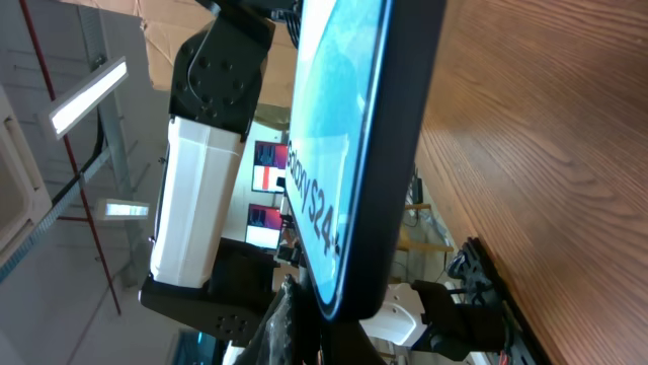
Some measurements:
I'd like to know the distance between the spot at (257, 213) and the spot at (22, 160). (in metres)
1.938 m
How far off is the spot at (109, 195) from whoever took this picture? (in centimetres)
339.6 cm
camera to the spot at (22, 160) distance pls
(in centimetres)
185.9 cm
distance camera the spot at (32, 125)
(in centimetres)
265.9 cm
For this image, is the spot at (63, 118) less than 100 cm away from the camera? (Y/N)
N
